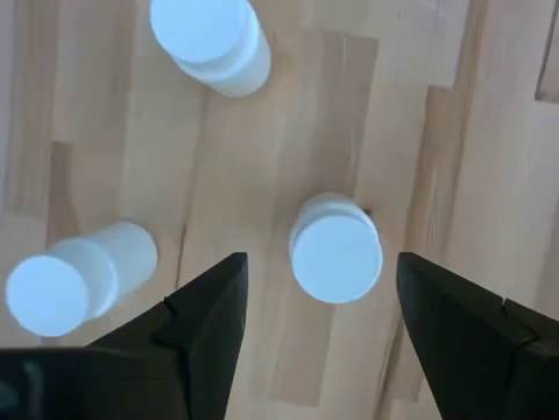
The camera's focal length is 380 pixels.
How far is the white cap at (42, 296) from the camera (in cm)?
16.0
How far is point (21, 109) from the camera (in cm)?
21.8
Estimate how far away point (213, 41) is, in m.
0.14
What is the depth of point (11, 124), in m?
0.22
